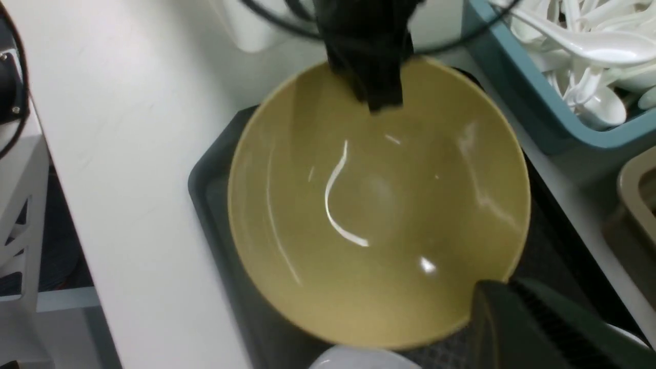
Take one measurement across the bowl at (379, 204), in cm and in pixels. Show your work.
True size: about 19.6 cm
Opposite edges: (228, 211), (530, 200)
Apparent size = sqrt((530 - 228)^2 + (211 - 200)^2) = 302 px
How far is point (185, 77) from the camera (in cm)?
47.0
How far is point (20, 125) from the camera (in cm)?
44.9
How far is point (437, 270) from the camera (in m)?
0.336
